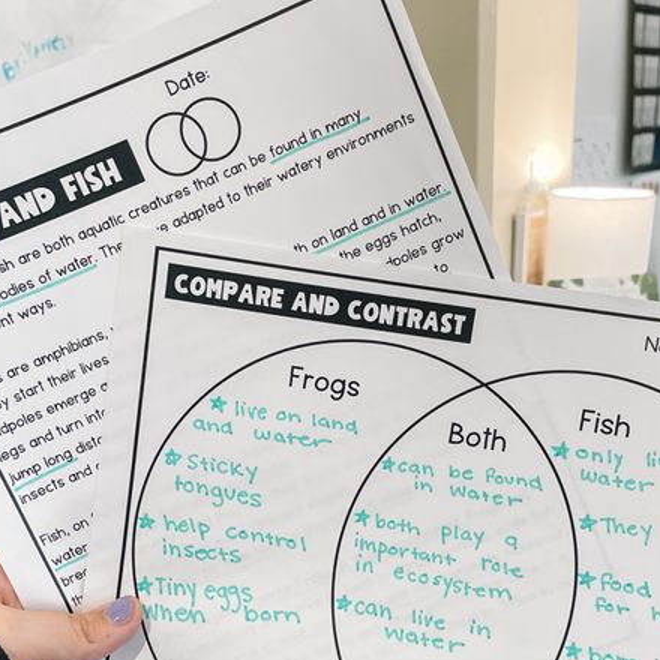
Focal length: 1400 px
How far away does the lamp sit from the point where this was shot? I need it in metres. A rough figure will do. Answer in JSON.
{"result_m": 2.6}
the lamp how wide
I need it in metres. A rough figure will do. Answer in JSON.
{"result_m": 0.2}
